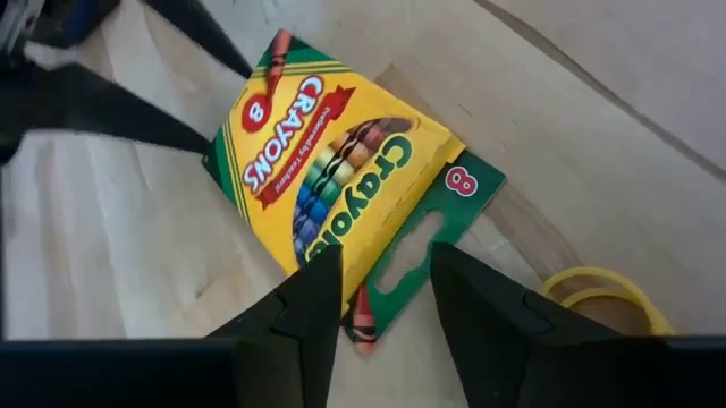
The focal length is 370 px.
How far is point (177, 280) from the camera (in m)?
0.167
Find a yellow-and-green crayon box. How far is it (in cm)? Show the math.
Location: (326, 159)
Opposite edges: (270, 251), (374, 84)
Span in the image = sqrt((374 - 270)^2 + (251 - 84)^2) = 197 px
True span ≈ 6.5 cm
Distance = focal length * true span / span in the image = 370 * 6.5 / 197 = 12.2 cm
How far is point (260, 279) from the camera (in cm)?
14.1
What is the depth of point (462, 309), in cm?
8.5
